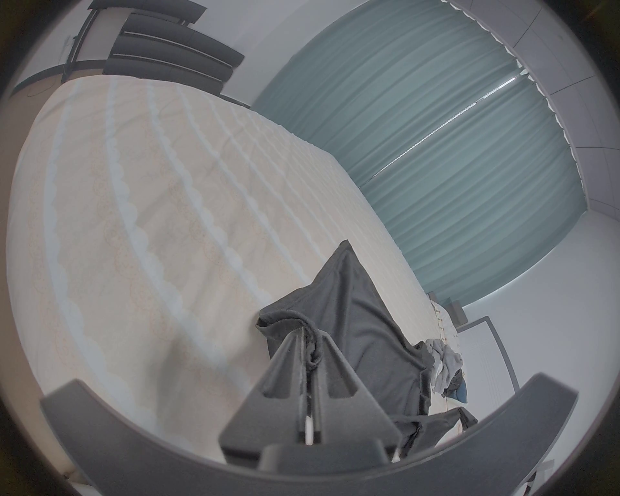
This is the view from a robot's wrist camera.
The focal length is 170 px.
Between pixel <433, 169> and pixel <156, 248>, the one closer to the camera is pixel <156, 248>.
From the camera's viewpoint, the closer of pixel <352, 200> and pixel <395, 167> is pixel <352, 200>.
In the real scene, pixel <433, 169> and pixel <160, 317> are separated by 171.7cm, point to point.
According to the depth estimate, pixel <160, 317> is 9.4cm from the camera.
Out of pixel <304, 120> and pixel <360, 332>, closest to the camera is pixel <360, 332>.
